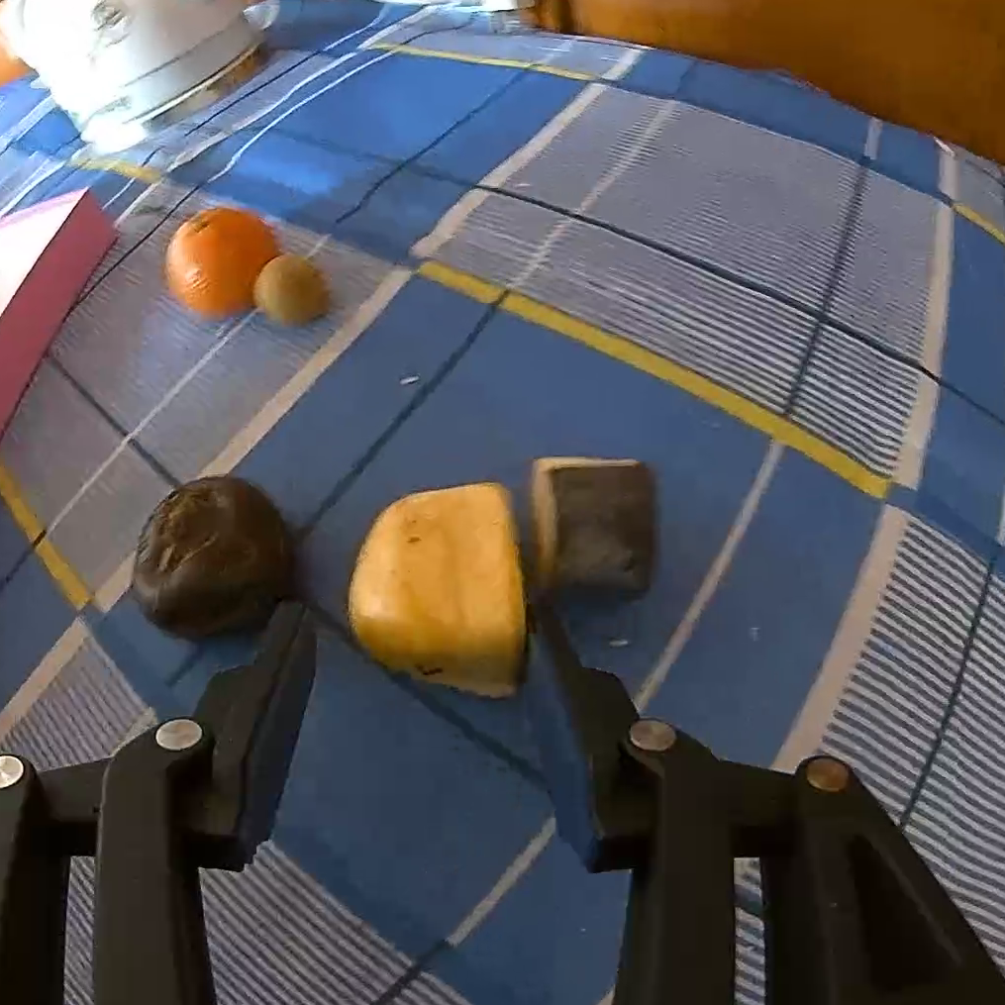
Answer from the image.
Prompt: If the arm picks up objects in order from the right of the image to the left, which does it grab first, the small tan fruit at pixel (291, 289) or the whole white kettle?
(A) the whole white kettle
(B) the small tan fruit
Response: B

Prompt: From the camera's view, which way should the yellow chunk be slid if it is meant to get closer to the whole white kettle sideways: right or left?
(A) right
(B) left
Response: B

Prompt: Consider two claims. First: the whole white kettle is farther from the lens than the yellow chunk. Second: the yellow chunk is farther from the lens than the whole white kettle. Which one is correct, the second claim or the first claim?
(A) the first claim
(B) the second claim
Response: A

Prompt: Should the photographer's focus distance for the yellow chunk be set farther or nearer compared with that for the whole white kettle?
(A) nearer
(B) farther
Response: A

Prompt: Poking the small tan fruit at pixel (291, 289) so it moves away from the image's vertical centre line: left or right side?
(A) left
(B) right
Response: B

